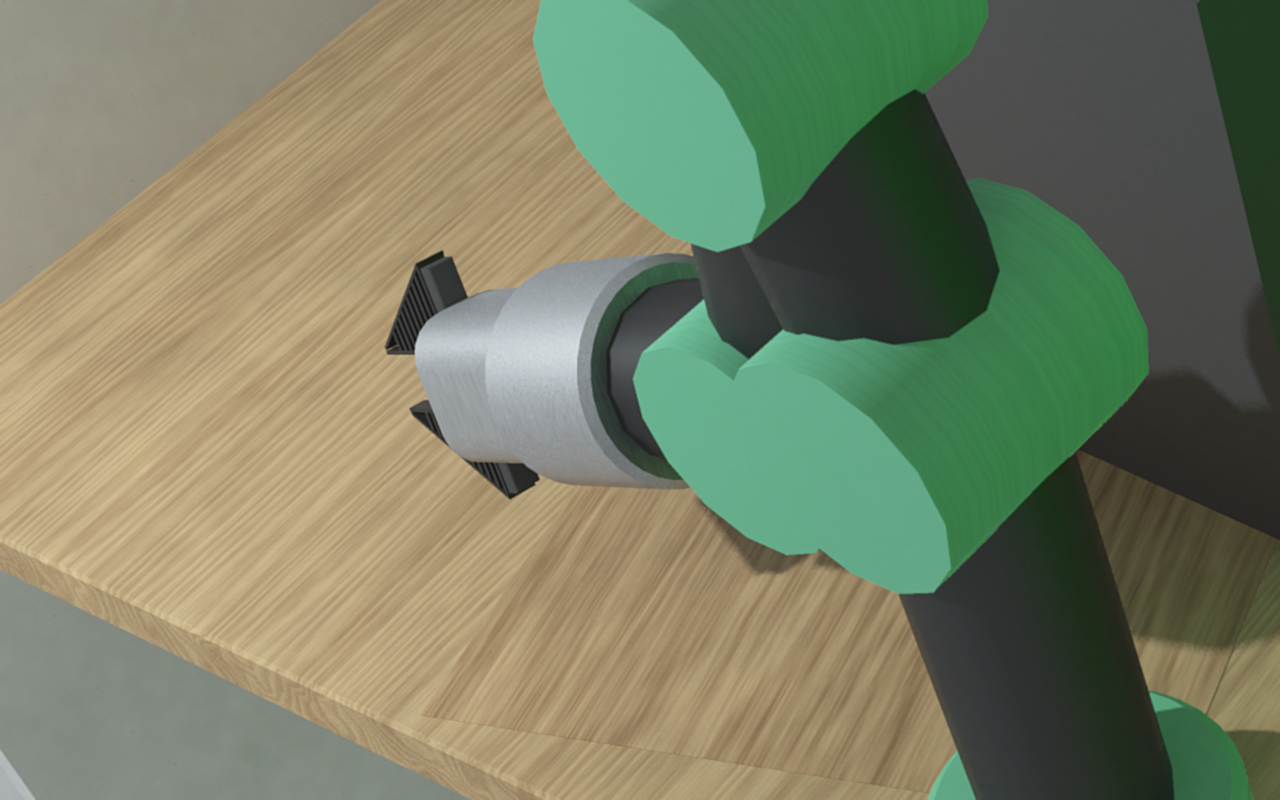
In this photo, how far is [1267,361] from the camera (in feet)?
2.536

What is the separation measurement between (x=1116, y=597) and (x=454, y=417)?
26.0cm

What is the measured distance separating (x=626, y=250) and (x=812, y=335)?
1.695 ft

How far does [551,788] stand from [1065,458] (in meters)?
0.294

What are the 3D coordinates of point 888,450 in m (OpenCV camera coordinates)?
(0.060, 0.012, 0.589)

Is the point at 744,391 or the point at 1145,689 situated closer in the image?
the point at 744,391

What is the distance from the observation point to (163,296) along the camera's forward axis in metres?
1.233

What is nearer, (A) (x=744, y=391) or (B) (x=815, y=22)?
(B) (x=815, y=22)

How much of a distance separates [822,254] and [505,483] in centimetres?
30.7

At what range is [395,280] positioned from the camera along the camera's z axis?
1.168 metres

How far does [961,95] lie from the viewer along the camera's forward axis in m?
0.819

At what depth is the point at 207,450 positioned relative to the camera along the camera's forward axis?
1106 millimetres

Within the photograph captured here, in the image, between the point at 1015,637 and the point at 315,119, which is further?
the point at 315,119

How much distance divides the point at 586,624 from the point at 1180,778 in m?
0.271

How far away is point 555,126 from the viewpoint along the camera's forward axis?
4.044 ft

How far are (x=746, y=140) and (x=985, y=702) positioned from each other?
0.200 m

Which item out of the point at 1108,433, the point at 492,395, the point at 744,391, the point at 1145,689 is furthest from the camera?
the point at 1108,433

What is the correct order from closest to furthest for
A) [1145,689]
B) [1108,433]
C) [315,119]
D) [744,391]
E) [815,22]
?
1. [815,22]
2. [744,391]
3. [1145,689]
4. [1108,433]
5. [315,119]

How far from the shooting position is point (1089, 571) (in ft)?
2.145

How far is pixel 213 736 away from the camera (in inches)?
56.98

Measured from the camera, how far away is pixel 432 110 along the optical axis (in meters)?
1.292

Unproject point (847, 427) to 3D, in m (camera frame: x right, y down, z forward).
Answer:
(0.051, 0.007, 0.597)

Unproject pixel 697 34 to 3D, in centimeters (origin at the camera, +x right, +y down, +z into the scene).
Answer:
(1.3, -8.1, 54.2)
